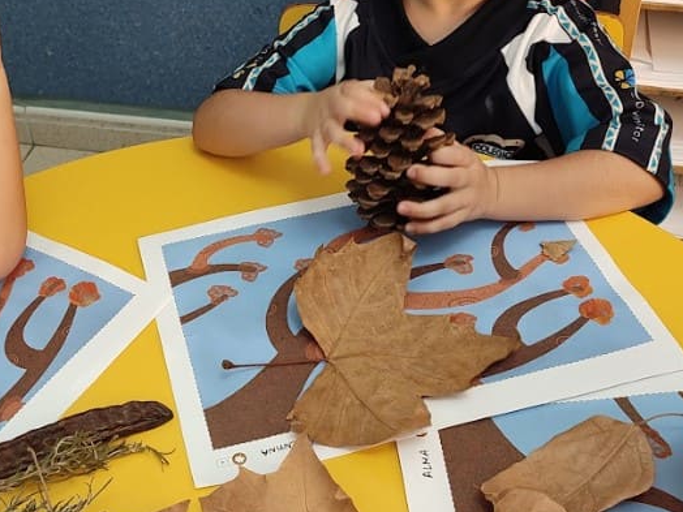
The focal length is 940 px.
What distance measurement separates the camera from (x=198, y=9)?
1981 millimetres

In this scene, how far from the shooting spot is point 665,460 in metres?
0.76

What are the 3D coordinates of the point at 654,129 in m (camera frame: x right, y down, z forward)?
(0.33, -0.14, 1.06)

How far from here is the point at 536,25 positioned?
1.16 m

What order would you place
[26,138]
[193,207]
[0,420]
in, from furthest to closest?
[26,138] → [193,207] → [0,420]

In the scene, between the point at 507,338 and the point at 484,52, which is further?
the point at 484,52

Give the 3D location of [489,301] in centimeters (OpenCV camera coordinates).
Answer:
(13, 4, 89)

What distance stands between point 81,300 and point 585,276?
480 millimetres

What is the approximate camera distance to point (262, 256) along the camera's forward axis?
939 mm

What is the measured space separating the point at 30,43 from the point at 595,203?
154 cm

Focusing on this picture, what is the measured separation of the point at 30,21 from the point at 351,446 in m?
1.62

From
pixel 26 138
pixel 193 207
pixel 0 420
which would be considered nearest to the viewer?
pixel 0 420

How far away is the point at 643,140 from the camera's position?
1.05 metres

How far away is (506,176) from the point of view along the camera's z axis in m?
0.98

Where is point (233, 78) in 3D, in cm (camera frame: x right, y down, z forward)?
(-13, -22, 114)

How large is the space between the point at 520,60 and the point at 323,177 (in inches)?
11.8

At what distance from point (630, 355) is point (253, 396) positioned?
0.32 metres

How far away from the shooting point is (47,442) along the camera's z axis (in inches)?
28.8

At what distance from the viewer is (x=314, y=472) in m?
0.72

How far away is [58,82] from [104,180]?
126cm

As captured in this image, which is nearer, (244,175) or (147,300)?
(147,300)

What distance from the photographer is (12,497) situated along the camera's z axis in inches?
27.9
